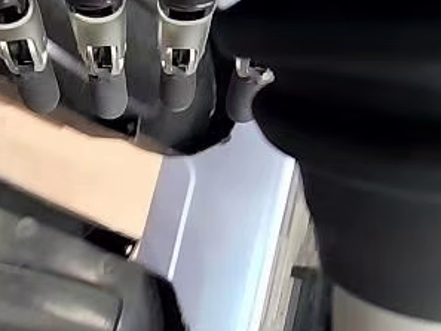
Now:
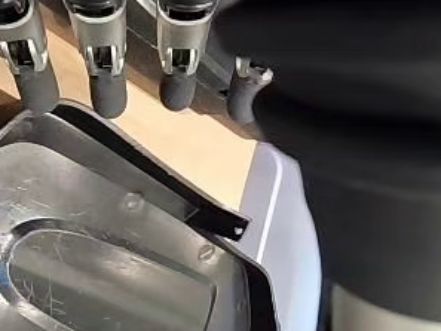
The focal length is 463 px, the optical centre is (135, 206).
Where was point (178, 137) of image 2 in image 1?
[73, 155]
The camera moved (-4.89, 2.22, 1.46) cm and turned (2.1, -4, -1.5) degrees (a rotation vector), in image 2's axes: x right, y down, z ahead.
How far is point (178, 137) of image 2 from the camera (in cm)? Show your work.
Match in image 1: (73, 155)
Lens distortion: small
Corrected for the turn = (73, 155) rotated by (-2.1, 4, 1.5) degrees = (107, 171)
Shift in x = 107 - 178 = -71 px
Pixels from centre = 107 - 135 = -28 px
Depth = (focal length * move right - pixels from centre * move ahead) / shift = (463 * (-4.89) - (-28) * 1.46) / (-71) = (-2264.07 - (-40.88)) / (-71) = -2223.19 / (-71) = 31.3 cm
